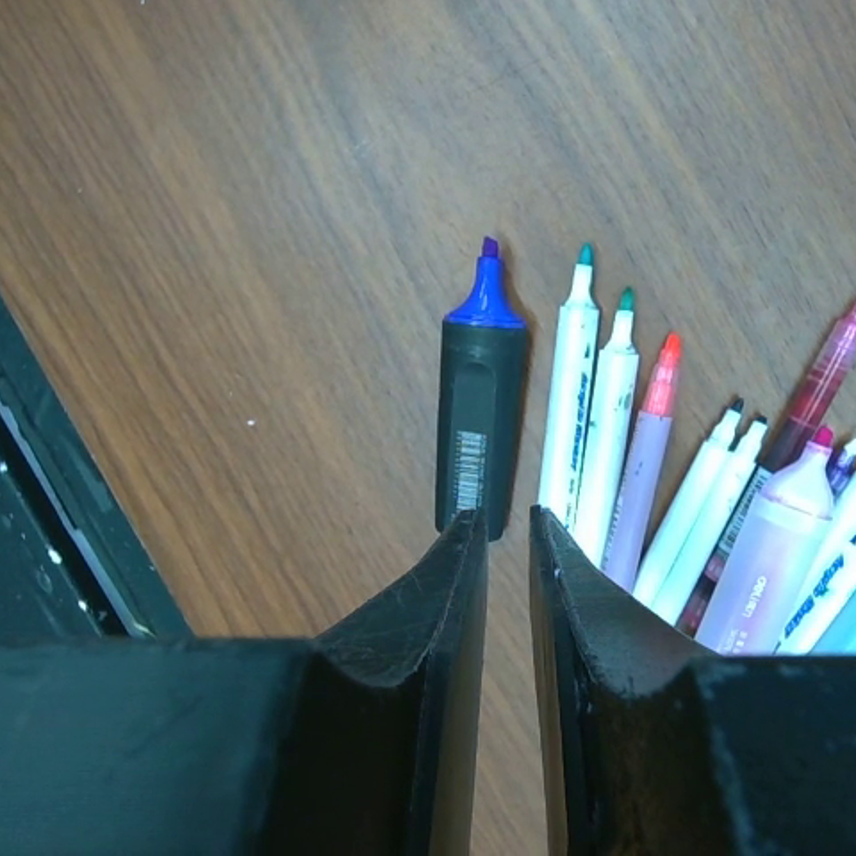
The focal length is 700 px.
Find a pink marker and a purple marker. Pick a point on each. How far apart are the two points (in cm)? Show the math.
Pink marker: at (789, 516), depth ≈ 20.6 cm
Purple marker: at (653, 419), depth ≈ 22.1 cm
Gap in the image plane ≈ 4.7 cm
Depth gap = 22.1 - 20.6 = 1.5 cm
Straight-line distance = sqrt(gap in the image plane^2 + depth gap^2) = sqrt(4.7^2 + 1.5^2) = 4.9 cm
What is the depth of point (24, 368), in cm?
27.9
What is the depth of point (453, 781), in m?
0.081
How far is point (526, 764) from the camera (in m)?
0.266
